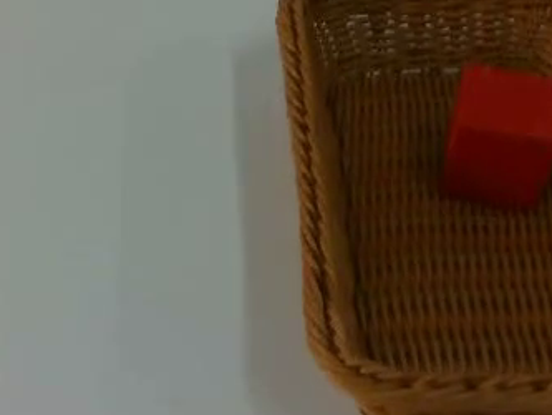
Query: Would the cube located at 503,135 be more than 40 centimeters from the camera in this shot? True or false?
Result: True
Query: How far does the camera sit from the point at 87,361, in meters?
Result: 0.479 meters
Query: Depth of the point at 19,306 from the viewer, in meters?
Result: 0.500 meters
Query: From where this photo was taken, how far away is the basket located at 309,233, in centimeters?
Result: 45.6 centimeters
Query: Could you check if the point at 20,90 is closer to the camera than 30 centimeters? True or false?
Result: False
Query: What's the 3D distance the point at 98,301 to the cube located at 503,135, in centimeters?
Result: 21.5 centimeters
